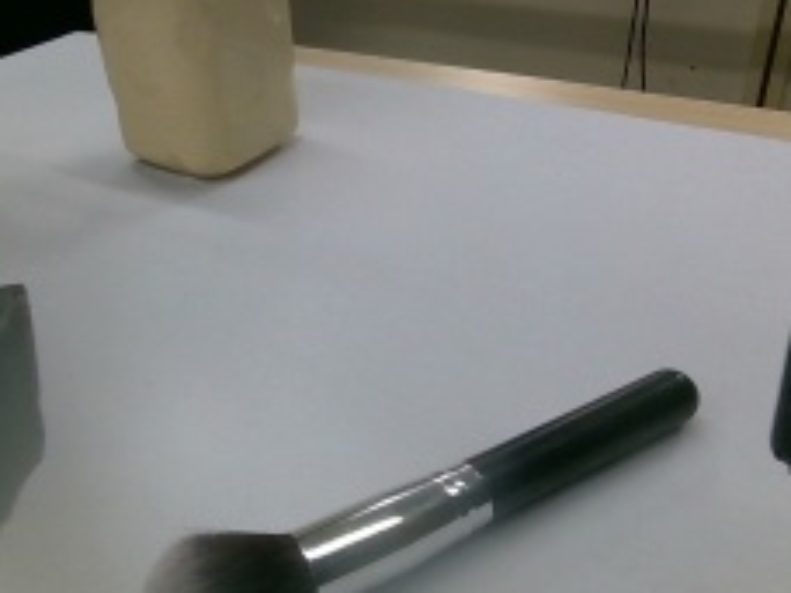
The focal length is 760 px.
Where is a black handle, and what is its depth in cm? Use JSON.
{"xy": [588, 438], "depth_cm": 20.6}
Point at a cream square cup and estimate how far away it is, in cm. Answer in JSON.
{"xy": [192, 8], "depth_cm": 34.7}
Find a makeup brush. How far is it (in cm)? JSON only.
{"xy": [241, 587], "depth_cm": 16.3}
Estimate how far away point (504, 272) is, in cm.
30.3
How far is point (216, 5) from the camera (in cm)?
35.3
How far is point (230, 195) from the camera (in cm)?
38.0
